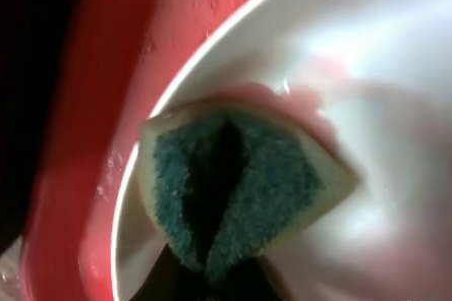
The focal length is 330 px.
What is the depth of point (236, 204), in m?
0.075
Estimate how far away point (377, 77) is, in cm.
7.3
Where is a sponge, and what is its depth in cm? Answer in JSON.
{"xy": [241, 178], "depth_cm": 7.6}
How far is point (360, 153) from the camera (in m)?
0.079
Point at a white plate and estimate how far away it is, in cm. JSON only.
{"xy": [392, 24], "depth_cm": 6.9}
